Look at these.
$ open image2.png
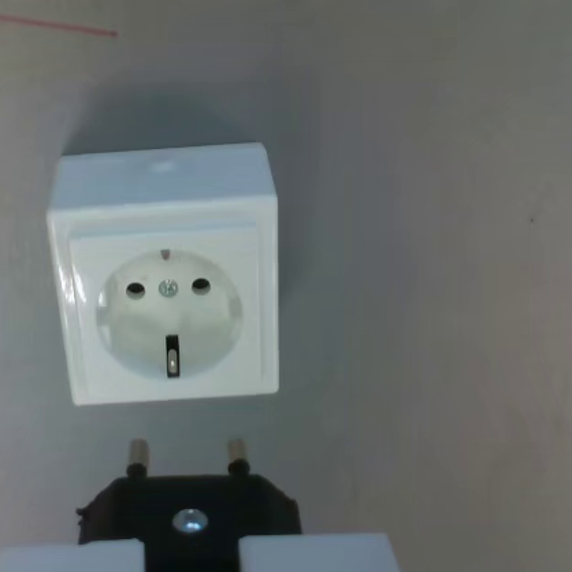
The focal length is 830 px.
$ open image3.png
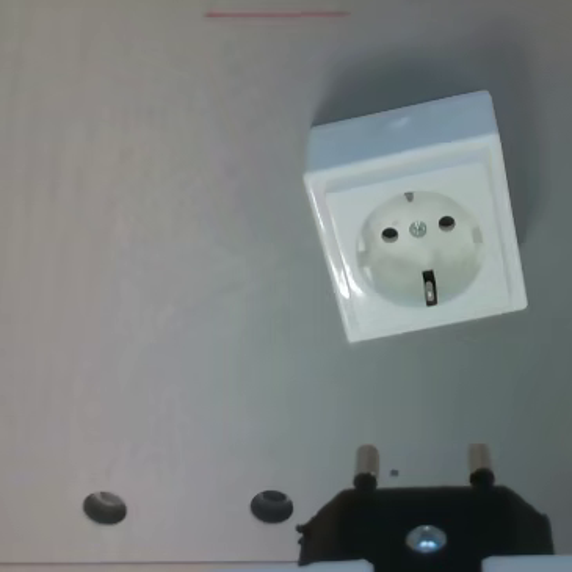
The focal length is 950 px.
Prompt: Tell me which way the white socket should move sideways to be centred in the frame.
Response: left

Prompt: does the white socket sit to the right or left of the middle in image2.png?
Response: left

